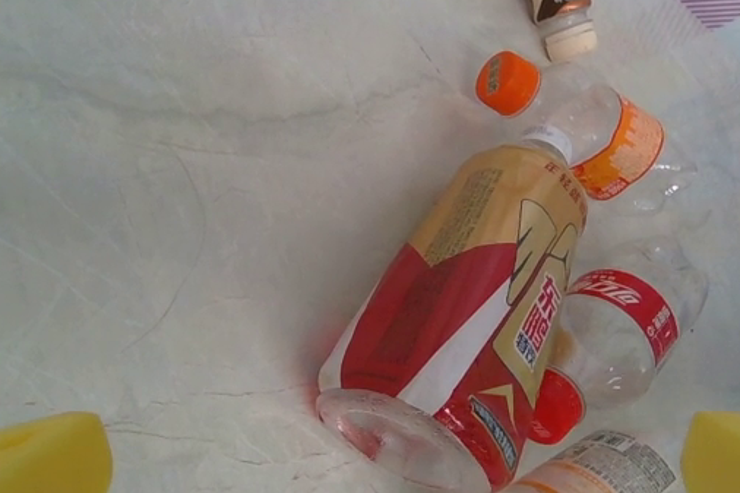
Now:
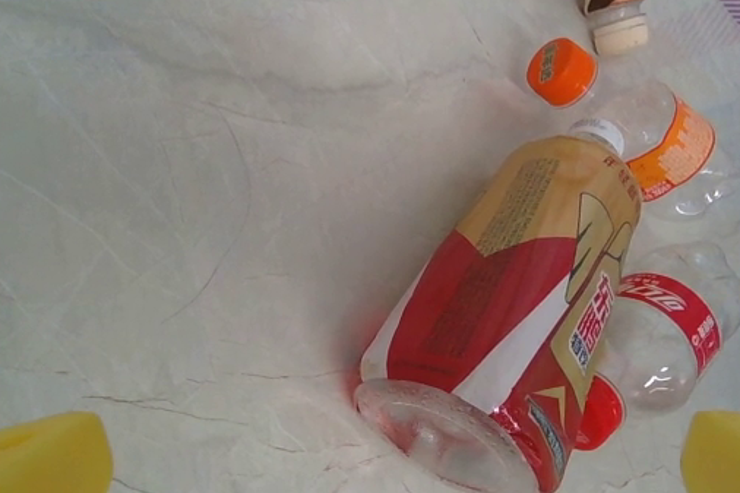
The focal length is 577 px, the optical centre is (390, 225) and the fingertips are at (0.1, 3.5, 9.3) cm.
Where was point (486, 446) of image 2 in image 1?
[436, 446]
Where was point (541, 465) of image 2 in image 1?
[489, 460]
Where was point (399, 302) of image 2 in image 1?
[355, 315]
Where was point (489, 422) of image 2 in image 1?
[433, 422]
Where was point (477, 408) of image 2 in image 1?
[421, 411]
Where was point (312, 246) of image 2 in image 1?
[269, 268]
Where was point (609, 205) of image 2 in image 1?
[550, 209]
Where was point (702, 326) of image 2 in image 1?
[658, 317]
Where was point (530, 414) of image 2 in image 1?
[473, 413]
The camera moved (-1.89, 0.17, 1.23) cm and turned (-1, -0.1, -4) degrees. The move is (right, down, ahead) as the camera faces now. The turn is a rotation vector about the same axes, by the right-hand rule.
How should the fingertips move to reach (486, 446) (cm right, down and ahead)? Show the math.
Match in image 1: (436, 446)
Lens distortion: small
Corrected for the turn = (436, 446) rotated by (1, 0.1, 4) degrees = (422, 437)
Parallax in x = 422 − 486 = -64 px
Pixels from centre = 422 − 390 = 32 px
Depth = (focal length × move right − pixels from centre × move ahead) / parallax = (577 × (-1.89) − 32 × 1.23) / (-64) = (-1090.53 − 39.36) / (-64) = -1129.89 / (-64) = 17.7 cm
Right of the camera = (x − centre x) × depth / focal length = (486 − 390) × 17.7 / 577 = 2.9 cm
Down from the camera = (y − centre y) × depth / focal length = (446 − 225) × 17.7 / 577 = 6.8 cm
Offset = (right, down, depth) − fingertips = (2.9, 6.8, 17.7) − (0.1, 3.5, 9.3) = (2.8, 3.3, 8.4) cm
Between the fingers? no
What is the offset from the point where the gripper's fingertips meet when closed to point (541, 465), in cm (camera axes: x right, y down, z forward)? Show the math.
Match in image 1: (489, 460)
Lens distortion: small
Corrected for the turn = (489, 460) rotated by (1, 0.1, 4) degrees = (473, 455)
Parallax in x = 473 − 541 = -68 px
Pixels from centre = 473 − 390 = 83 px
Depth = (focal length × move right − pixels from centre × move ahead) / parallax = (577 × (-1.89) − 83 × 1.23) / (-68) = (-1090.53 − 102.09) / (-68) = -1192.62 / (-68) = 17.5 cm
Right of the camera = (x − centre x) × depth / focal length = (541 − 390) × 17.5 / 577 = 4.6 cm
Down from the camera = (y − centre y) × depth / focal length = (465 − 225) × 17.5 / 577 = 7.3 cm
Offset = (right, down, depth) − fingertips = (4.6, 7.3, 17.5) − (0.1, 3.5, 9.3) = (4.5, 3.8, 8.2) cm
Between the fingers? no
